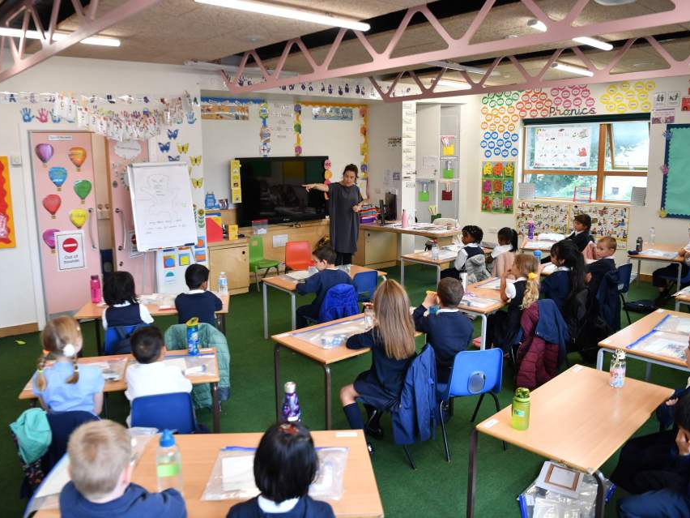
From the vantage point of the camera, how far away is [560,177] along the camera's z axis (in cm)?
1009

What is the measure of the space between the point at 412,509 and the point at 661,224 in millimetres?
7143

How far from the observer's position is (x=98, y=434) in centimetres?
191

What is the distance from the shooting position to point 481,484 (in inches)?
141

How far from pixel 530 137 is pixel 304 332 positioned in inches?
297

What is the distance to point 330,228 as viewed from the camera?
741cm

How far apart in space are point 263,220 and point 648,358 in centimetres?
608

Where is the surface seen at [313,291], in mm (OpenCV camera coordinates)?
(-296, 298, 5360)

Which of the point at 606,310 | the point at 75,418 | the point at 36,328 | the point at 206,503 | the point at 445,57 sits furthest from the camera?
the point at 36,328

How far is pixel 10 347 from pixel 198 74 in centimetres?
389

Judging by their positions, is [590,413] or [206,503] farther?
[590,413]

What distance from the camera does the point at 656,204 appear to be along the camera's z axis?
871cm

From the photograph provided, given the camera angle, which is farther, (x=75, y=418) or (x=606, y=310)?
(x=606, y=310)

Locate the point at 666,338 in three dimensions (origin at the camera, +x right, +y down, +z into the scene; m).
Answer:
(2.25, 0.56, 4.11)

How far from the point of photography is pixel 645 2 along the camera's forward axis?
4472 millimetres

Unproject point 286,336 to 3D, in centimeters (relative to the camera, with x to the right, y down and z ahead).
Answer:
(-42, 56, 417)

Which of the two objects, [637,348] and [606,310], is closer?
[637,348]

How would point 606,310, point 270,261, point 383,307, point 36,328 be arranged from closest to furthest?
point 383,307
point 606,310
point 36,328
point 270,261

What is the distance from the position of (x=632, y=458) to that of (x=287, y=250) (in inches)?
187

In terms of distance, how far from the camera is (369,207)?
32.0 feet

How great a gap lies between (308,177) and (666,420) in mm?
6992

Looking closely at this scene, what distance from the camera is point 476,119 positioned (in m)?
10.7

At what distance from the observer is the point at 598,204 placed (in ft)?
30.9
